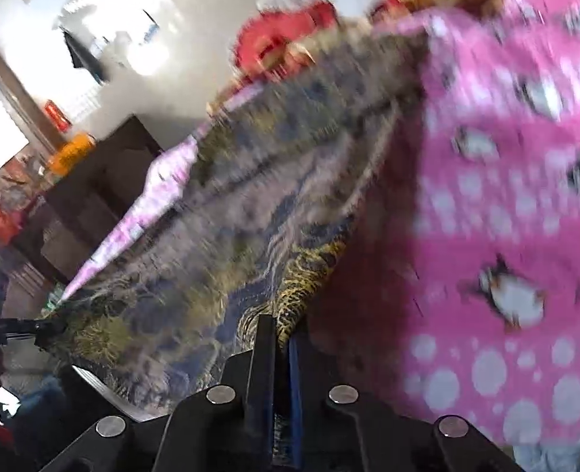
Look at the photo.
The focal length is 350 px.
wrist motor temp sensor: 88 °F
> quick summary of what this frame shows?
A wrist-camera view of a dark brown and olive patterned cloth over a bright pink fabric with pale dots, with the gripper at the bottom and blurry colorful items behind.
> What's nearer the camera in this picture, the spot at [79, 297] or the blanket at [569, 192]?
blanket at [569, 192]
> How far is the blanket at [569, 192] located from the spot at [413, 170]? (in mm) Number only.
128
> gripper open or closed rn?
closed
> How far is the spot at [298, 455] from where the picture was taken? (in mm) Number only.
64
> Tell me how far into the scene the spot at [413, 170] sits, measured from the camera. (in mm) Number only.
269
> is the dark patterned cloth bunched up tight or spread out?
mostly spread out, with some creases
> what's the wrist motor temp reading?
88 °F
